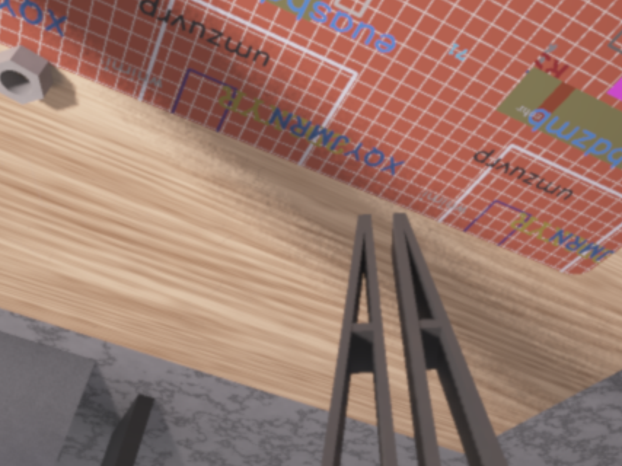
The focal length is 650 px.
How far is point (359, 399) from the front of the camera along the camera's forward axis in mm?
768

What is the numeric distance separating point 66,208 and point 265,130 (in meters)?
0.205

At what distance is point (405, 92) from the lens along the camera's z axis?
0.421 m

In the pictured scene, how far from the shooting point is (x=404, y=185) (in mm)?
487

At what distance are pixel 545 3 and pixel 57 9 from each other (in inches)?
11.59

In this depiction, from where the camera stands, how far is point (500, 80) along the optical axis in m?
0.403

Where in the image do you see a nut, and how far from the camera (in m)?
[18,82], 0.451 m

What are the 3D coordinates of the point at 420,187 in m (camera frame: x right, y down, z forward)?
(0.082, -0.034, 0.486)

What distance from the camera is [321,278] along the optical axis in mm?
593

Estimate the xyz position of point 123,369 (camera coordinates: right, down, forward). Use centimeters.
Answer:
(-68.8, 49.9, 249.6)

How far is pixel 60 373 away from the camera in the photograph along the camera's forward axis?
238.6 cm

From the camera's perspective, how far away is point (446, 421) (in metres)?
0.785

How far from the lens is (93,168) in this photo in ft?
1.700
